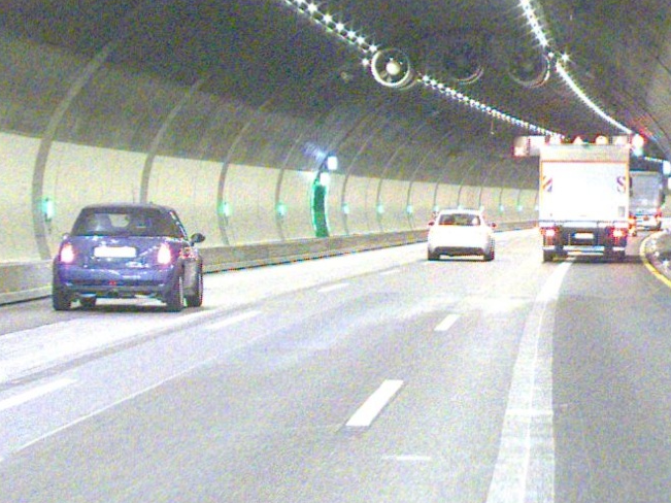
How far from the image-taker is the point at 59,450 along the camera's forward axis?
20.8 metres

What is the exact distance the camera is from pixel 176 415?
79.5ft

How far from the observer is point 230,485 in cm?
1863

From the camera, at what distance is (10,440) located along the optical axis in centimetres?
2175

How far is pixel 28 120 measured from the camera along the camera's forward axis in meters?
78.8

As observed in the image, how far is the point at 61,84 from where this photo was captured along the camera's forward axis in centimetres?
8056

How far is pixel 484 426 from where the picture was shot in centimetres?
2364
